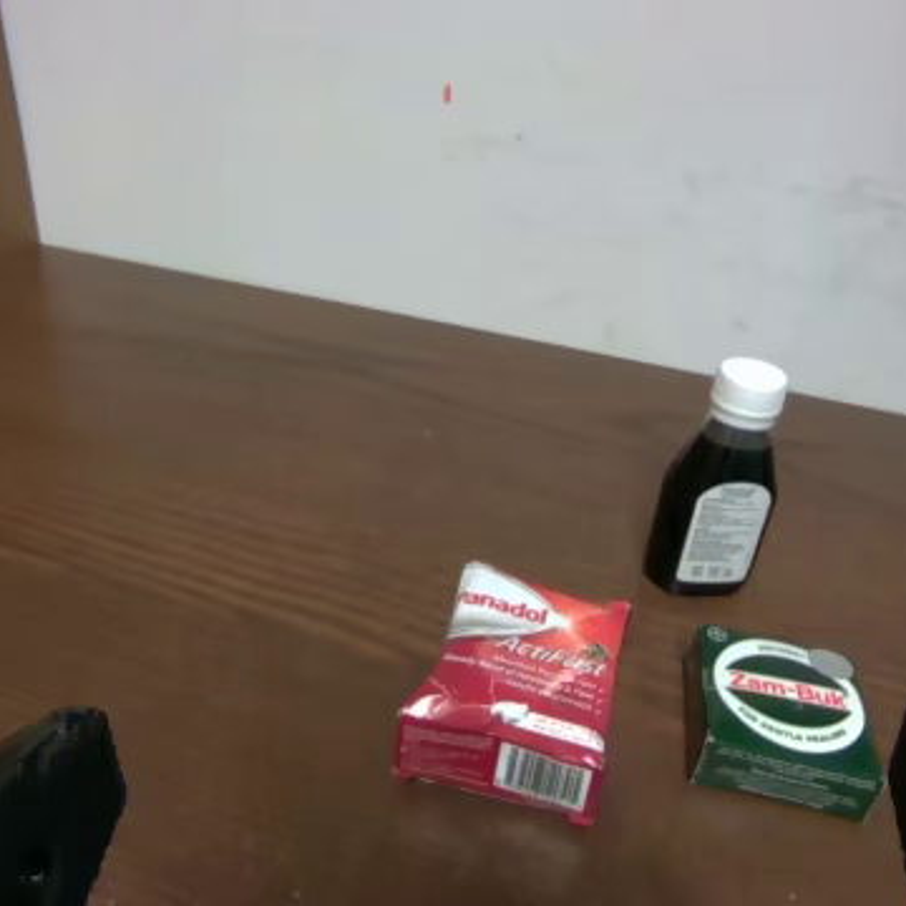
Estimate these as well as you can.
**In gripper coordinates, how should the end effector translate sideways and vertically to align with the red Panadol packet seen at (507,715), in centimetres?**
0.7 centimetres to the right; 12.2 centimetres down

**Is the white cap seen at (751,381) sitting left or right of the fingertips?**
Right

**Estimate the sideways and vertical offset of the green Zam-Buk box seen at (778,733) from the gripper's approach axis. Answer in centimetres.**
10.3 centimetres to the right; 14.2 centimetres down

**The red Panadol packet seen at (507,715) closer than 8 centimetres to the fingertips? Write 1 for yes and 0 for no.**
0

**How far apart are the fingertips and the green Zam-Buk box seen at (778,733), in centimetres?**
Roughly 22.6 centimetres

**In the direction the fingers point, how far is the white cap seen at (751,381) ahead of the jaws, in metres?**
Roughly 0.245 metres

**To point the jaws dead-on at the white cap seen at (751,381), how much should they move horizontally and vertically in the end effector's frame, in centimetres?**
10.8 centimetres to the right; 4.9 centimetres down

